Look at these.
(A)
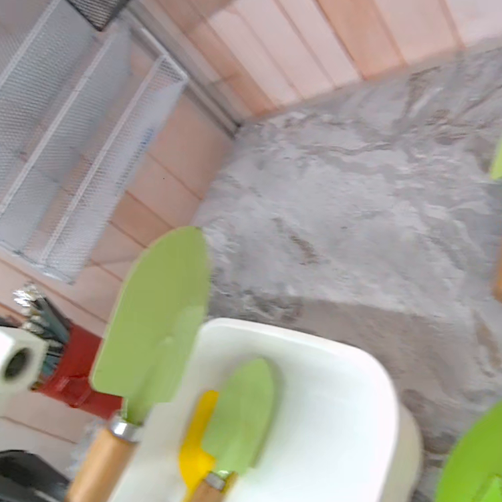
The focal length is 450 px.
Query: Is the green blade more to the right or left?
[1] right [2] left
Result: [2] left
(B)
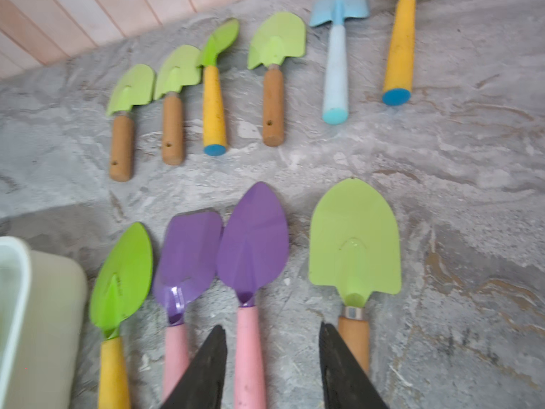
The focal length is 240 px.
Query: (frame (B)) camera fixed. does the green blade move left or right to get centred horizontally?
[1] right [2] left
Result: [2] left
